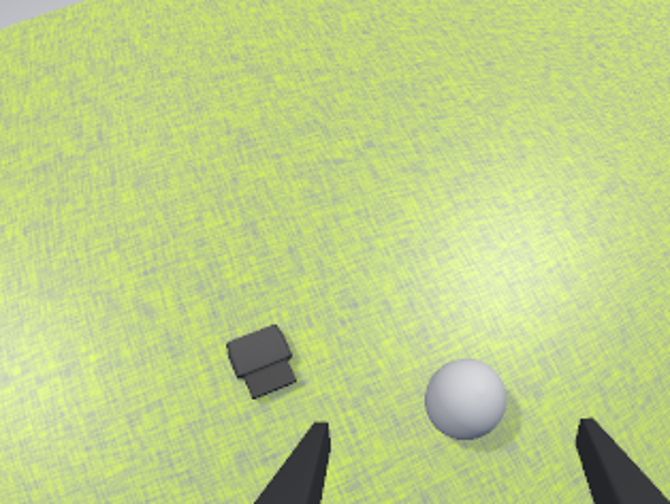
**Please report the distance between the lens and the surface at [626, 3]. Report lengths in mm. Just the number.**
464

**How much larger is the depth of the surface at [639, 436] than that of the ball near [466, 400], in mm? Just the number.**
38

**Is the plug near [261, 361] less than 170 mm from the camera? True or false?**
False

**is the surface at [532, 225] behind the surface at [240, 411] depth-wise
True or false?**
True

**Of the surface at [383, 116] and the surface at [80, 229], which one is farther from the camera?**
surface at [383, 116]

**Straight-line distance, the ball near [466, 400] to the plug near [261, 361], in mm? Just the number.**
98

**Report the depth value at the surface at [649, 445]. Report lengths in mm. Just the number.**
258

**dist the surface at [649, 445] to the surface at [532, 225], in mm? Just the number.**
156

